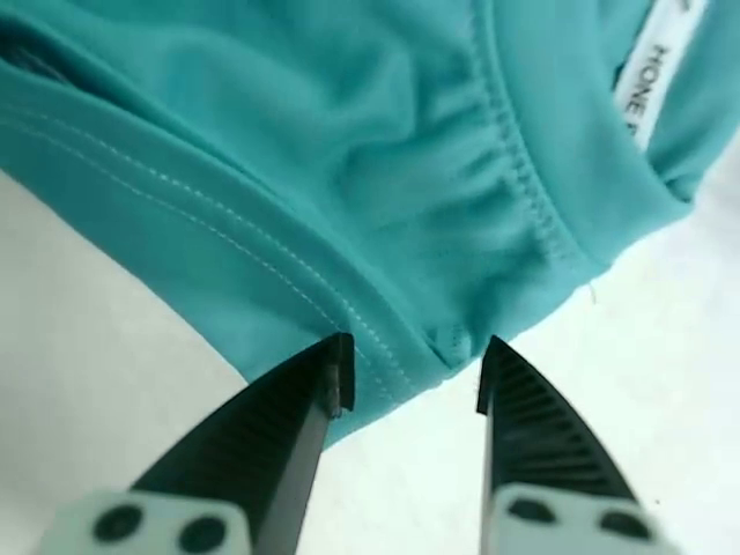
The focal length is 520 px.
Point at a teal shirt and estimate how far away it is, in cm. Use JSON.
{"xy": [289, 139], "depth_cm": 11.7}
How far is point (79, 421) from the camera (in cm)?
15.2
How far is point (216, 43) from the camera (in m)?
0.111
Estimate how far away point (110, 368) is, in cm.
14.4
